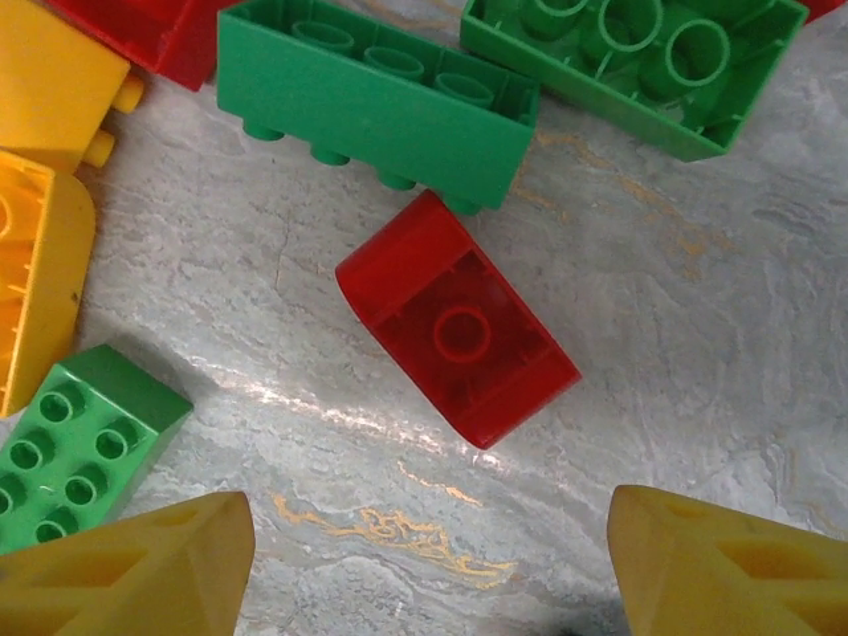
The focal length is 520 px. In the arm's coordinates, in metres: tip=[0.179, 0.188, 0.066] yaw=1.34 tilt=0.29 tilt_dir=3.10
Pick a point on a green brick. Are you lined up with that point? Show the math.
Green brick: at (378, 93)
Spot straight below the gripper: (440, 412)
Gap right in the picture ~ -0.010 m
Gap up in the picture ~ 0.077 m
Picture right, in the arm's axes = (cos(yaw), sin(yaw)) = (cos(1.34), sin(1.34)) = (0.229, 0.973)
Picture up, in the arm's axes = (-sin(yaw), cos(yaw)) = (-0.973, 0.229)
Move = gap right * picture right + gap up * picture up = -0.010 * (0.229, 0.973) + 0.077 * (-0.973, 0.229) = (-0.077, 0.008) m
New position = tip + move = (0.179, 0.188) + (-0.077, 0.008) = (0.102, 0.196) m
Length of the move = sqrt((-0.077)**2 + 0.008**2) = 0.077 m
Lined up (within 0.02 m)? 0.077 >= 0.02, so no
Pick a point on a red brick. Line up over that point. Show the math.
Red brick: at (457, 338)
Spot straight below the gripper: (440, 412)
Gap right in the picture ~ 0.004 m
Gap up in the picture ~ 0.026 m
Picture right, in the arm's axes = (cos(yaw), sin(yaw)) = (cos(1.34), sin(1.34)) = (0.229, 0.973)
Picture up, in the arm's axes = (-sin(yaw), cos(yaw)) = (-0.973, 0.229)
Move = gap right * picture right + gap up * picture up = 0.004 * (0.229, 0.973) + 0.026 * (-0.973, 0.229) = (-0.024, 0.010) m
New position = tip + move = (0.179, 0.188) + (-0.024, 0.010) = (0.155, 0.198) m
Length of the move = sqrt((-0.024)**2 + 0.010**2) = 0.026 m
Lined up before moving (within 0.02 m)? 0.026 >= 0.02, so no
